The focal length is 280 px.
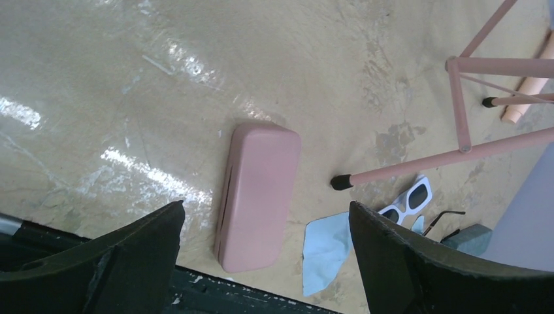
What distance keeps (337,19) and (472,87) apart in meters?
0.331

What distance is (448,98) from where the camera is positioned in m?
0.461

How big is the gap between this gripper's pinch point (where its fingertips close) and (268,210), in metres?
0.155

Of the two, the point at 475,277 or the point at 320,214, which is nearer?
the point at 475,277

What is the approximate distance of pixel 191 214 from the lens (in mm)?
290

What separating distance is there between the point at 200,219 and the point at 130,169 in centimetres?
8.9

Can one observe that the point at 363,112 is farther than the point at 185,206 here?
Yes

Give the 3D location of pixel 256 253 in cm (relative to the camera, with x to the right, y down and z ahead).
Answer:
(-2.8, 10.4, 31.2)

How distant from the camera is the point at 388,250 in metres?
0.096

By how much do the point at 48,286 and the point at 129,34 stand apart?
21.0 centimetres

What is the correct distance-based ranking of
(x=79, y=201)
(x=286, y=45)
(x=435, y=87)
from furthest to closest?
(x=435, y=87)
(x=286, y=45)
(x=79, y=201)

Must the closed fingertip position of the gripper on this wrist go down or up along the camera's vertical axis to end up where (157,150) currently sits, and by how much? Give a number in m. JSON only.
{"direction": "up", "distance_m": 0.033}

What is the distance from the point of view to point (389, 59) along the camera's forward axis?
36.3cm

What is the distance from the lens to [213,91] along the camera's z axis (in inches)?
10.32

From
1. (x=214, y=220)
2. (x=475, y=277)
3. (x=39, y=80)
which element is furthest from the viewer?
(x=214, y=220)

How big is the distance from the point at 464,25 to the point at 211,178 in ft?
1.431

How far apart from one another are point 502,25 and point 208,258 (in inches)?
23.28

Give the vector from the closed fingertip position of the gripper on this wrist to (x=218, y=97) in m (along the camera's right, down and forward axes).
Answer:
(-0.052, -0.083, 0.118)

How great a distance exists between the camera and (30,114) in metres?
0.200

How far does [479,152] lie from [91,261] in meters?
0.326

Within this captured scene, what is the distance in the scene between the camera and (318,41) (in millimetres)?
302

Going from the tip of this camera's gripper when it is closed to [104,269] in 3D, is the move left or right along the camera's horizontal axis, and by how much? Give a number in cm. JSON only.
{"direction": "left", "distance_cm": 4.2}

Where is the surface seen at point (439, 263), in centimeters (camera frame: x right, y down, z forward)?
(3.9, 2.6, 6.9)

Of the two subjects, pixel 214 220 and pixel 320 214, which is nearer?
pixel 214 220

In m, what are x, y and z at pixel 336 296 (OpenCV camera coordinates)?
(0.095, 0.234, 0.477)

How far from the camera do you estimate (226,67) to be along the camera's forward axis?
261 mm

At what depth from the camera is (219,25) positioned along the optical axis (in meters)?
0.246
